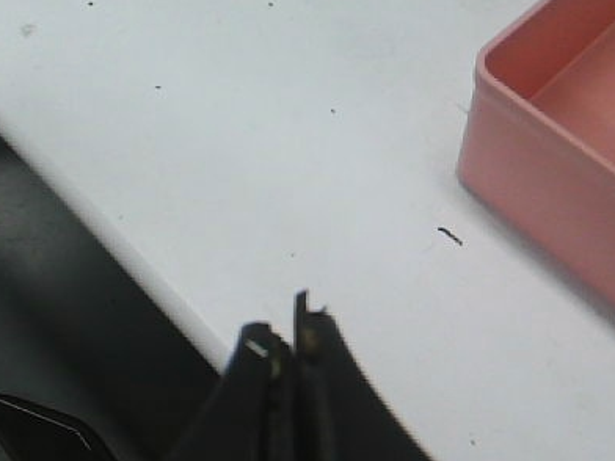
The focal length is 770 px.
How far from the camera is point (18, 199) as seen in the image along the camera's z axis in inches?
48.42

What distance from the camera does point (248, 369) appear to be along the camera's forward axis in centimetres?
9.6

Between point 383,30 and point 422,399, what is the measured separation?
23.2cm

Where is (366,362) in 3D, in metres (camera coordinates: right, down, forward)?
(0.029, 0.066, 0.396)

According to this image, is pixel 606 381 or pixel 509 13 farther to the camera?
pixel 509 13

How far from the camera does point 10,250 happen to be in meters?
1.20

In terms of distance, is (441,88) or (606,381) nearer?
(606,381)

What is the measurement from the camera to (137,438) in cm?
108.8

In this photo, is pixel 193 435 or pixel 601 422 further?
pixel 601 422

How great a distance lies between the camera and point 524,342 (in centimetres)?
40.4

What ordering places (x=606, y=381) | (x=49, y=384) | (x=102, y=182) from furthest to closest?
1. (x=49, y=384)
2. (x=102, y=182)
3. (x=606, y=381)

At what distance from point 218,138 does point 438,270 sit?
0.14 meters

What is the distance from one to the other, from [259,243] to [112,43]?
0.17 metres

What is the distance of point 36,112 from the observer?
44.8 cm

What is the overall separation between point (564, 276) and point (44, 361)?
35.02 inches

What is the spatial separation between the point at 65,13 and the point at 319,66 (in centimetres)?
16.7

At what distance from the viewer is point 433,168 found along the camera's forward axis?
1.462 feet

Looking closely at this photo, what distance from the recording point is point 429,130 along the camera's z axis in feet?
1.50

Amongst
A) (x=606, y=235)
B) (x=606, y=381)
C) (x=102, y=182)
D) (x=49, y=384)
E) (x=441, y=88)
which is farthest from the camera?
(x=49, y=384)

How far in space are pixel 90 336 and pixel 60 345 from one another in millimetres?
44

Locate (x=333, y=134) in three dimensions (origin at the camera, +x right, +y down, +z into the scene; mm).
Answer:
(15, -57, 453)

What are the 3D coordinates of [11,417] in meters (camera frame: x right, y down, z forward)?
(-0.377, 0.238, 0.998)

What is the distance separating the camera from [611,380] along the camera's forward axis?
39.8 centimetres
